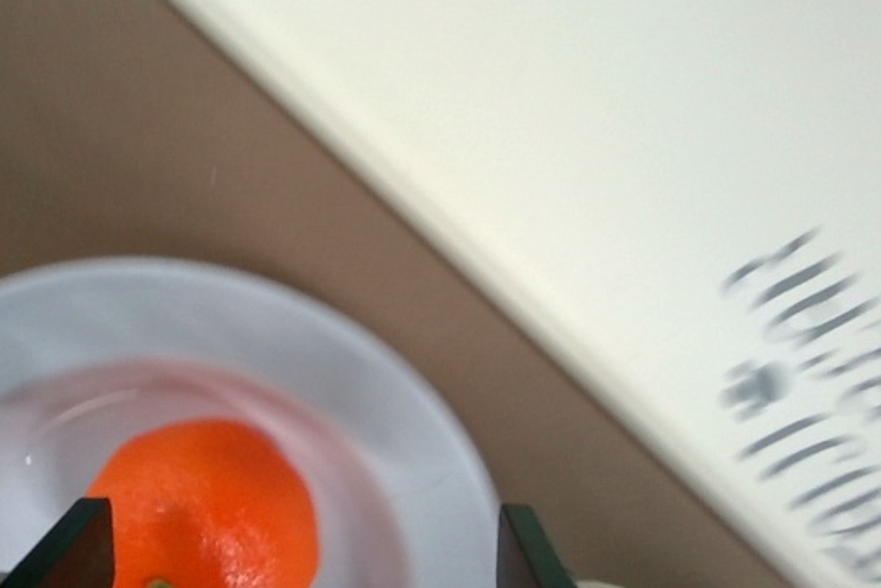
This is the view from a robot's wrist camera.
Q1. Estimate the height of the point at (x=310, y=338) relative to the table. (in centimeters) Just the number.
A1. 2.1

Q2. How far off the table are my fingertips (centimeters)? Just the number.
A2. 5.9

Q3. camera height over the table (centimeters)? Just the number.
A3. 20.7

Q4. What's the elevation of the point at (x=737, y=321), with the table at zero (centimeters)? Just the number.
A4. 0.0

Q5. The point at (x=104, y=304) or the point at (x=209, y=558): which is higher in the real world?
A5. point at (x=209, y=558)

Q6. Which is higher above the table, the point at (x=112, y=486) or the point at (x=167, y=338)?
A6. point at (x=112, y=486)

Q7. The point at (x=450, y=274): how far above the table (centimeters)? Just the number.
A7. 0.0

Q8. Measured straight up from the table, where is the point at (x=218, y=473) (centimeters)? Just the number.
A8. 4.1

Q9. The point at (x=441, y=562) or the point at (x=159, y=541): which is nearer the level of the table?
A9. point at (x=441, y=562)

